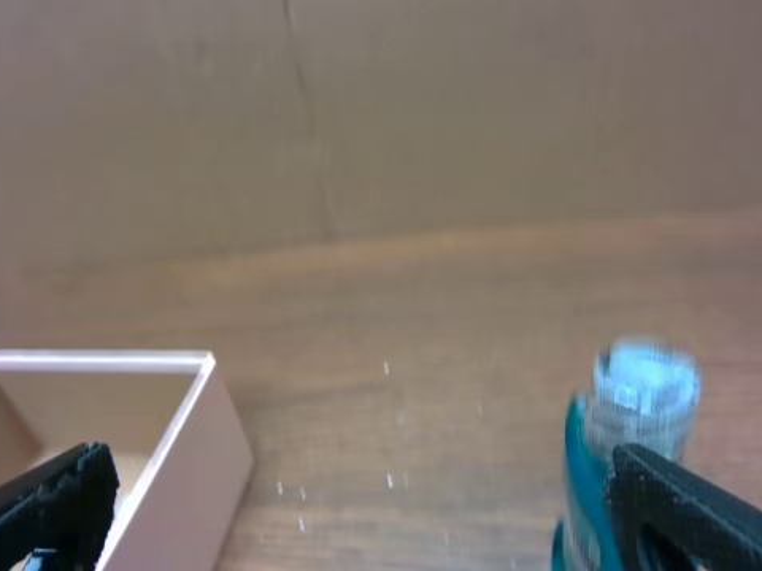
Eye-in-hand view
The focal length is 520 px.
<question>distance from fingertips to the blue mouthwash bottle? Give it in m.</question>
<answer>0.115 m.</answer>
